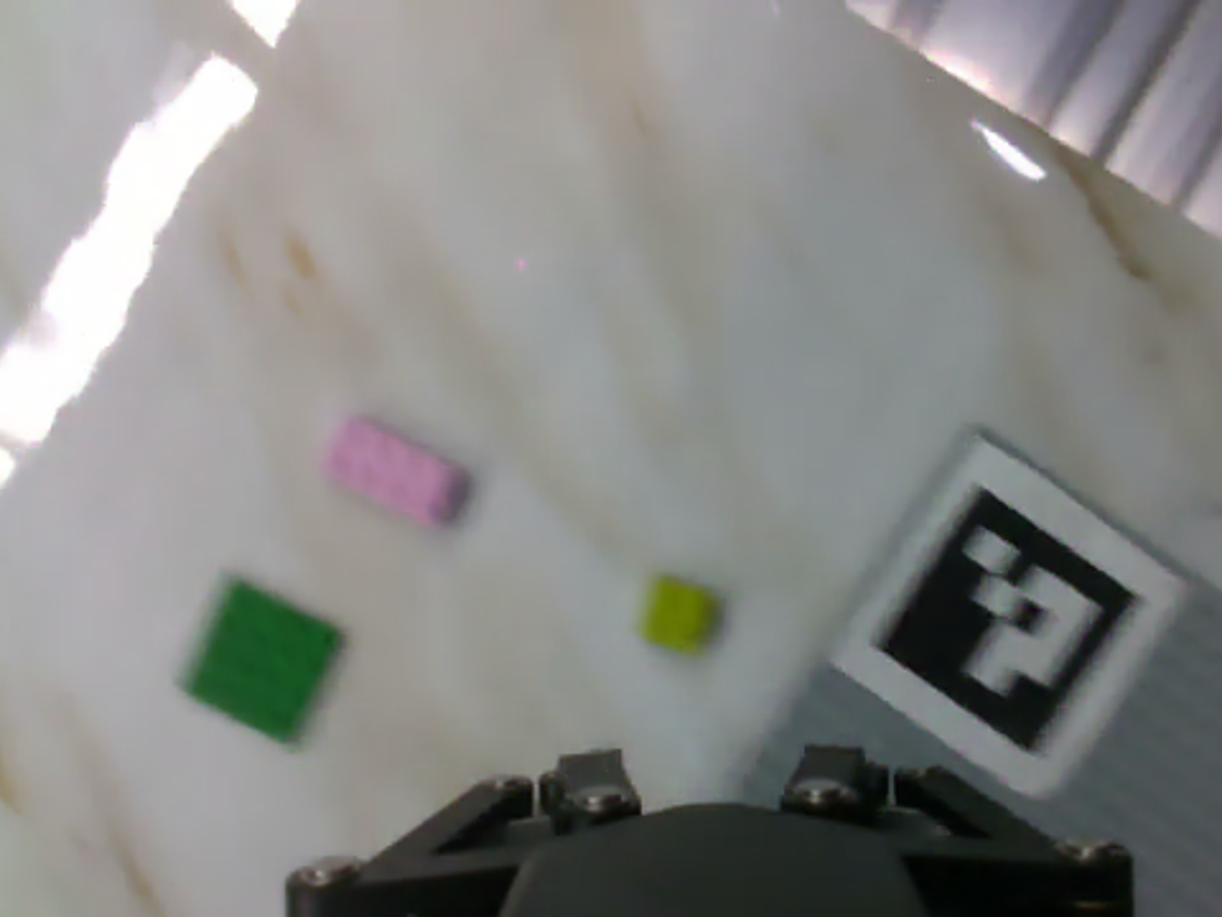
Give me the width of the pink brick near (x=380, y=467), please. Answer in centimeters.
1.8 centimeters.
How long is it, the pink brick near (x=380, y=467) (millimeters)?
35 millimeters.
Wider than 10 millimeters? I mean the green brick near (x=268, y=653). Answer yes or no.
Yes.
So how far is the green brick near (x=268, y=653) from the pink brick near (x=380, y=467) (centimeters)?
5.8 centimeters.
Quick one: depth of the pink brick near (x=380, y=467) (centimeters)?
29.8 centimeters.
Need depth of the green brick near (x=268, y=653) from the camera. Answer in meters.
0.304 meters.
